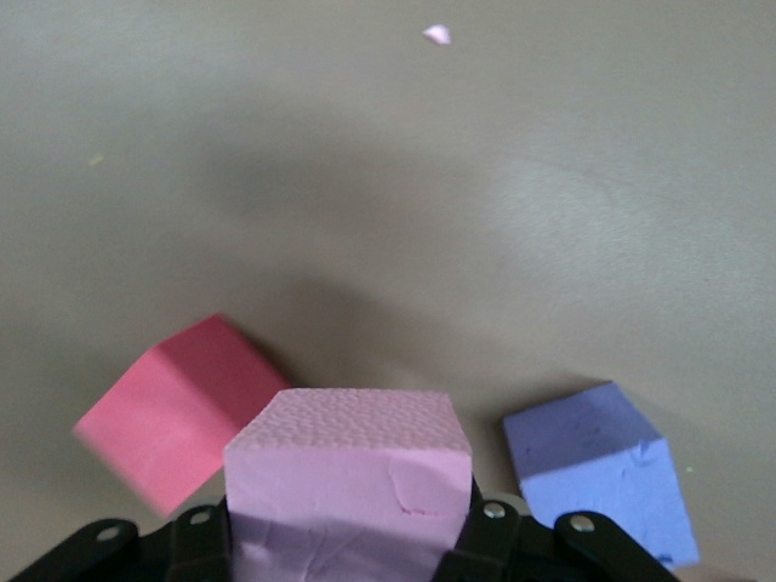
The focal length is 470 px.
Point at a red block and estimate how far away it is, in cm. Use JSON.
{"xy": [170, 424], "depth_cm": 20.5}
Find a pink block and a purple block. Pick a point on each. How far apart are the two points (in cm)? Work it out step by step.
Pink block: at (346, 486), depth ≈ 10.9 cm
Purple block: at (600, 468), depth ≈ 19.3 cm
Gap in the image plane ≈ 10.1 cm
Depth gap = 19.3 − 10.9 = 8.4 cm
Total distance = √(gap in the image plane² + depth gap²) = √(10.1² + 8.4²) = 13.1 cm
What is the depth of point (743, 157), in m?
0.215
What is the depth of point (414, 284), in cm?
24.3
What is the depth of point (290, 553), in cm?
11.0
